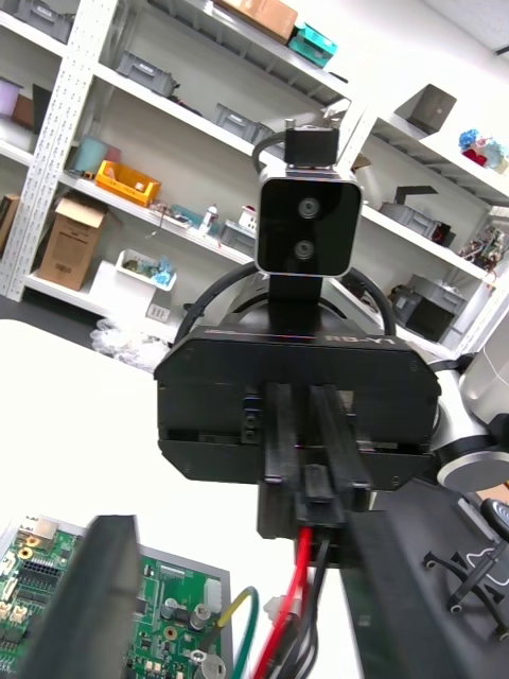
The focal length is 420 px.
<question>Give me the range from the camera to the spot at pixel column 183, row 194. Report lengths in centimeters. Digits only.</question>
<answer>281.3</answer>
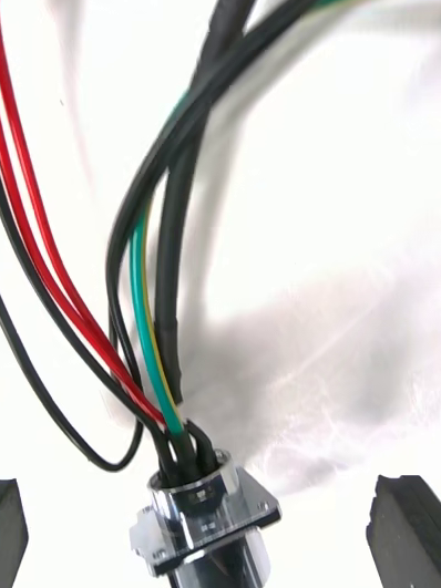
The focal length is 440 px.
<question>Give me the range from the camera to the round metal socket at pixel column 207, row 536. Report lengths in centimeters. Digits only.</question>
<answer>9.1</answer>
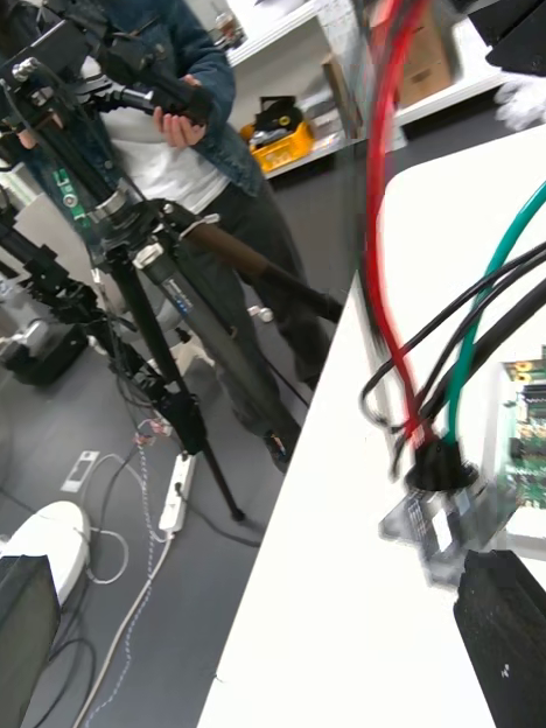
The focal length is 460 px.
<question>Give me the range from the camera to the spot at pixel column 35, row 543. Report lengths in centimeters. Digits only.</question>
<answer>206.0</answer>
